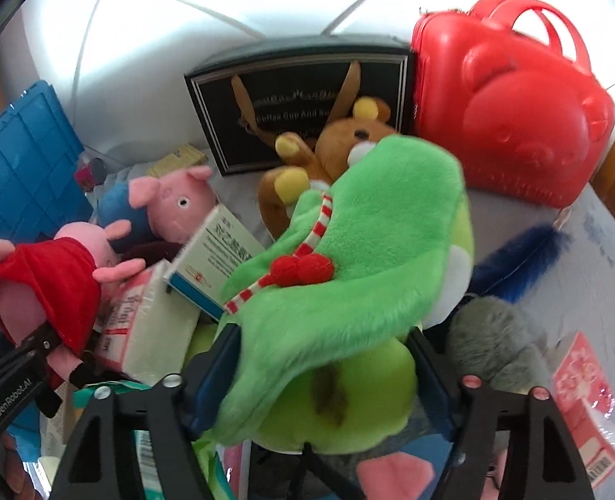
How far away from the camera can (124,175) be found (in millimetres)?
454

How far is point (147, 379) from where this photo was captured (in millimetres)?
132

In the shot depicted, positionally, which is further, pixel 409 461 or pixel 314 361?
pixel 409 461

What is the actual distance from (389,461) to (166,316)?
170 millimetres

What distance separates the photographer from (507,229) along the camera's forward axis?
26.9 centimetres

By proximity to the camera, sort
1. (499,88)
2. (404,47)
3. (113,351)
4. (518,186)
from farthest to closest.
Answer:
(518,186) > (404,47) > (499,88) > (113,351)

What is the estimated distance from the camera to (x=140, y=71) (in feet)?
1.07

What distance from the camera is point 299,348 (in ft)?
0.25

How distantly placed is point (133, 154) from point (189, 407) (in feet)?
2.04

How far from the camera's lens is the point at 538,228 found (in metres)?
0.24

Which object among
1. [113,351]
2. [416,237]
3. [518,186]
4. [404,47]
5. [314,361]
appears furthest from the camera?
[518,186]

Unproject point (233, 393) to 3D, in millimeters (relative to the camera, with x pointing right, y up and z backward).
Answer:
(-27, -50, -80)

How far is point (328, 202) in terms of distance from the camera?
0.420ft

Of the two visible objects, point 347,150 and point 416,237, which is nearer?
point 416,237

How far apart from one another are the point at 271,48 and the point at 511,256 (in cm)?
37.3

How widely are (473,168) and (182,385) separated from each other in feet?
1.17

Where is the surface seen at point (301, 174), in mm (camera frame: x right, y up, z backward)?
(-5, 61, -207)

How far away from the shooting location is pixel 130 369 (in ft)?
0.41

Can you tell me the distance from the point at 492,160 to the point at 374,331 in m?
0.30

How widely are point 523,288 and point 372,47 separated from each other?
326mm

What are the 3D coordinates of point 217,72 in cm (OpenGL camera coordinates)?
(-11.1, 21.7, -25.2)

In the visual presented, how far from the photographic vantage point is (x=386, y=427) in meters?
0.08

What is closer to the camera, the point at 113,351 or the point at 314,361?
the point at 314,361
